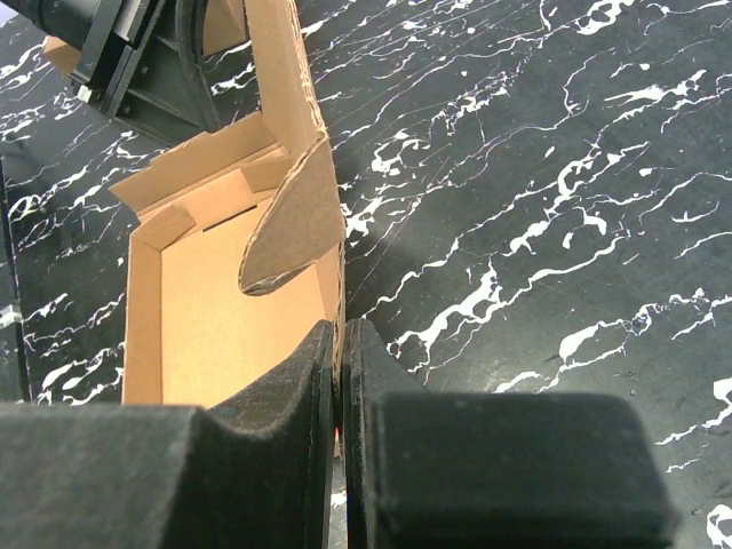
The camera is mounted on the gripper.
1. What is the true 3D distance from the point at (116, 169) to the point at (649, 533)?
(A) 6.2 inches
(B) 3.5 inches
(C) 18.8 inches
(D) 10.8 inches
C
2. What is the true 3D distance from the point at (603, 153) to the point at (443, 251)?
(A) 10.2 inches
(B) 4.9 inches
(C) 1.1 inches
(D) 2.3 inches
B
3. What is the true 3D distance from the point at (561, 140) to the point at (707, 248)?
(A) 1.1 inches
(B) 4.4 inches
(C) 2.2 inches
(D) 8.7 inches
B
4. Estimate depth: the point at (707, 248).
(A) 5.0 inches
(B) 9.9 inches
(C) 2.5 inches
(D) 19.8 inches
B
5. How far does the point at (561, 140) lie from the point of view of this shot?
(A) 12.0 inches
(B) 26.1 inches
A
